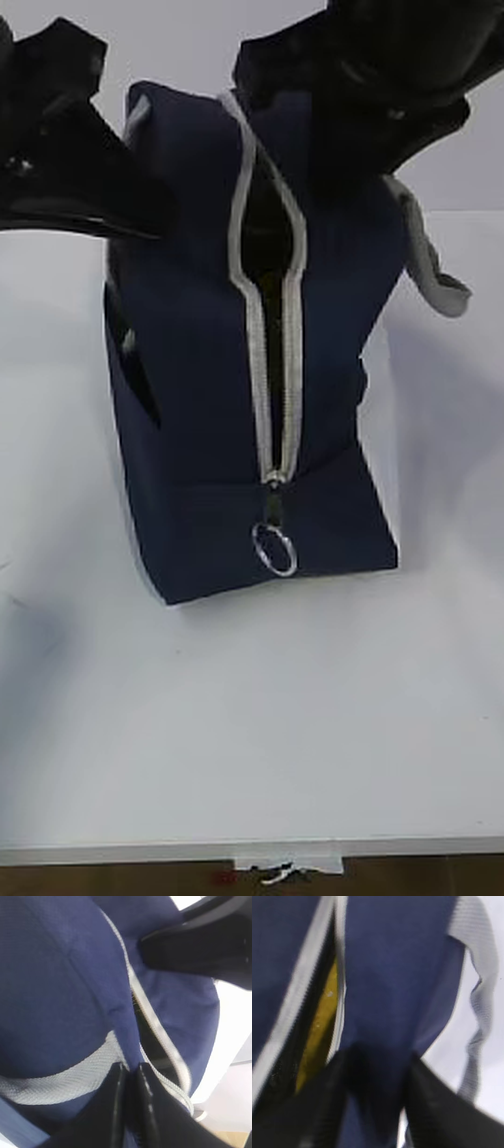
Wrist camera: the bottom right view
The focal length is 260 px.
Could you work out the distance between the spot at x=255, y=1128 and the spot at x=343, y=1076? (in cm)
That's roughly 3.6 cm.
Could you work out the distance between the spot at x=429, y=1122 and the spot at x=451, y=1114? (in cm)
That's roughly 0.6 cm.
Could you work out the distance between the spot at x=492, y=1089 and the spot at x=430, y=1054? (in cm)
That's roughly 8.0 cm.
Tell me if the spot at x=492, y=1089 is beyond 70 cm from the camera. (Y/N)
N.
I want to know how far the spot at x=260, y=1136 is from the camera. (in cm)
Roughly 6.0 cm.
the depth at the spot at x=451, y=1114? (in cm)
7.1 cm.
